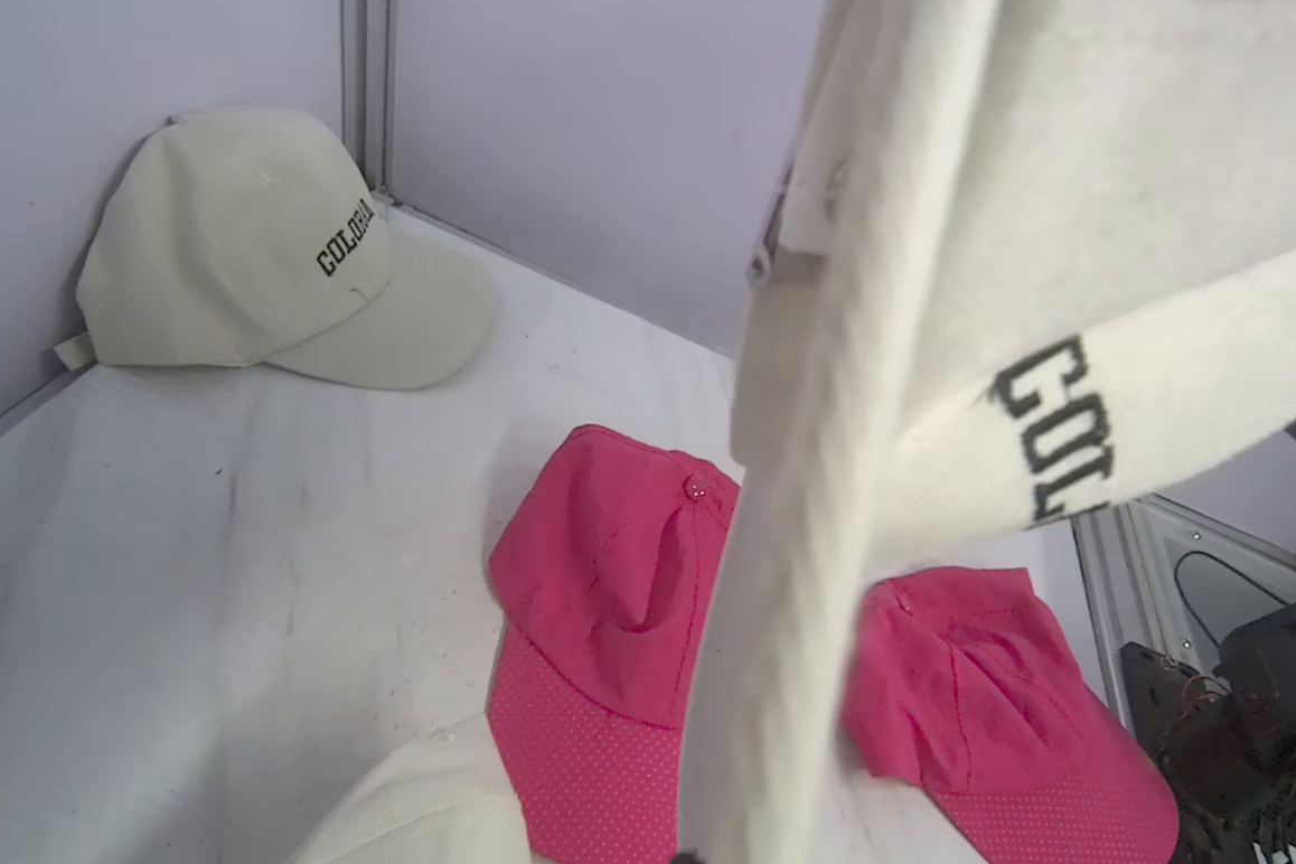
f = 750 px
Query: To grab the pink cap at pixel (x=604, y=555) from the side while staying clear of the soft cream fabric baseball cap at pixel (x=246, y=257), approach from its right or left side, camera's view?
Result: right
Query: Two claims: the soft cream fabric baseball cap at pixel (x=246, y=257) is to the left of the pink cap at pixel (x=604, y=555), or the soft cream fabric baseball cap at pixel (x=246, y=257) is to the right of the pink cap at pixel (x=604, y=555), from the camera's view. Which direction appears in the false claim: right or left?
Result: right
